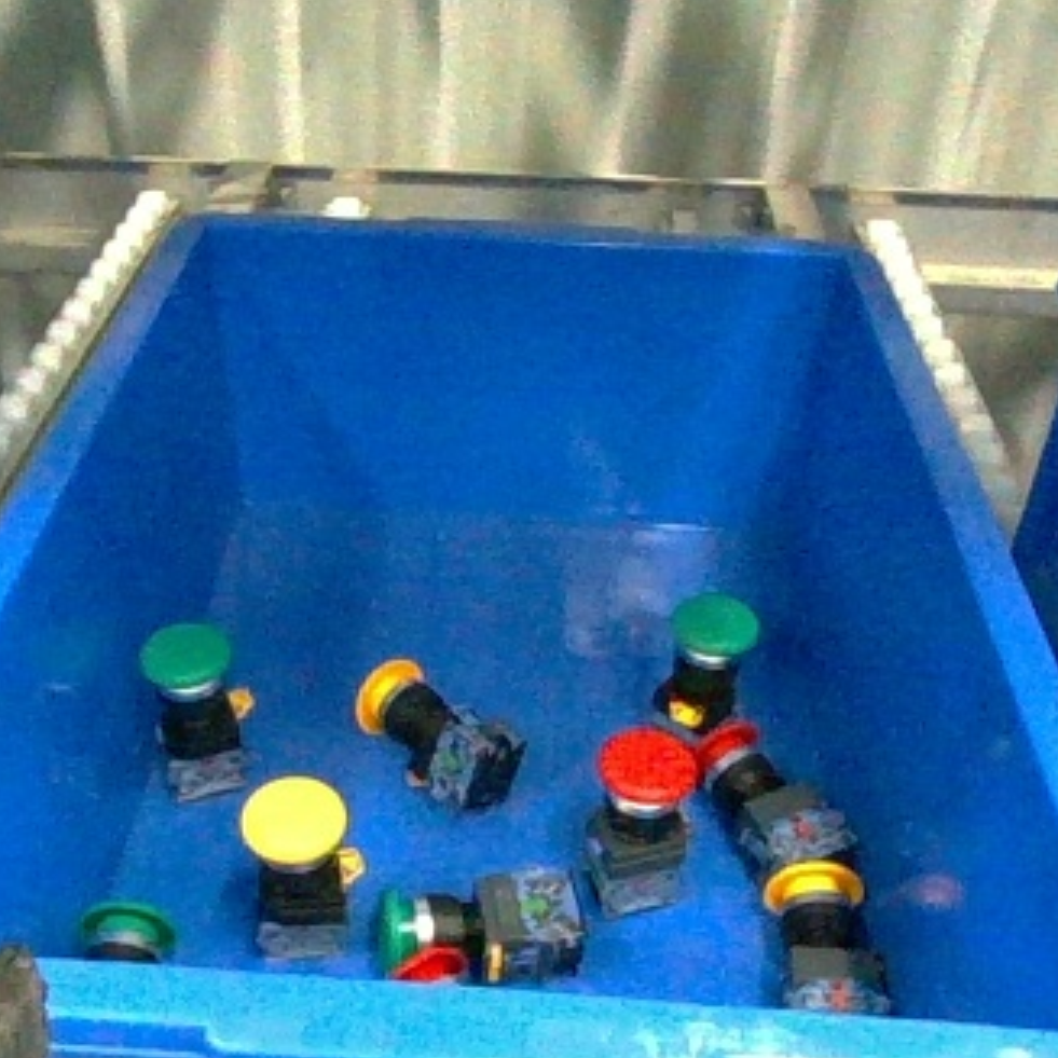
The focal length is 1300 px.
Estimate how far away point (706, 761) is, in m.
0.58
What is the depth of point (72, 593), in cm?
47.9
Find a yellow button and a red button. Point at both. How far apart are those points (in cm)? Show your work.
Yellow button: pixel (292, 826), depth ≈ 48.2 cm
Red button: pixel (645, 774), depth ≈ 50.5 cm
Difference across the image ≈ 13.6 cm
Depth difference = 50.5 - 48.2 = 2.3 cm
Total distance = √(difference across the image² + depth difference²) = √(13.6² + 2.3²) = 13.8 cm
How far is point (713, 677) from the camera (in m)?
0.58
